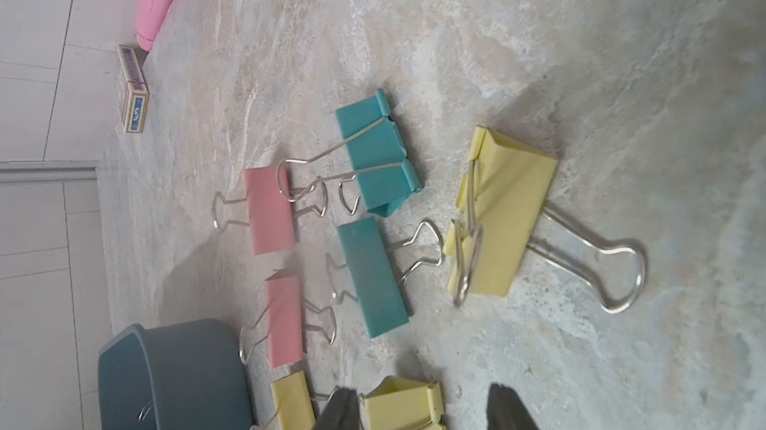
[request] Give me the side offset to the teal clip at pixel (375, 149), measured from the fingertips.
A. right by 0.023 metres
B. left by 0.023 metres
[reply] B.
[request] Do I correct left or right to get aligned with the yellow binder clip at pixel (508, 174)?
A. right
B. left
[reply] A.
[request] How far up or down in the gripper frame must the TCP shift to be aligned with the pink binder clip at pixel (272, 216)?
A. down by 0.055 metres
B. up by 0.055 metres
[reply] A.
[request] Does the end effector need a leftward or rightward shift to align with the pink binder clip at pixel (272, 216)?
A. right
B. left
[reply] B.
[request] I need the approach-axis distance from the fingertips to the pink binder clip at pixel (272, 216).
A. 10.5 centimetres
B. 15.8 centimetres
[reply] B.
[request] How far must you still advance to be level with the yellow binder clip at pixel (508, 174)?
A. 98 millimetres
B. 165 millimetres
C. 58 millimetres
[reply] C.
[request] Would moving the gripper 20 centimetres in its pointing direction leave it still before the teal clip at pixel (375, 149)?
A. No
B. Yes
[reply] A.
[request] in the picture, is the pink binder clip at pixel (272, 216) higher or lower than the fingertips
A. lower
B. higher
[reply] B.
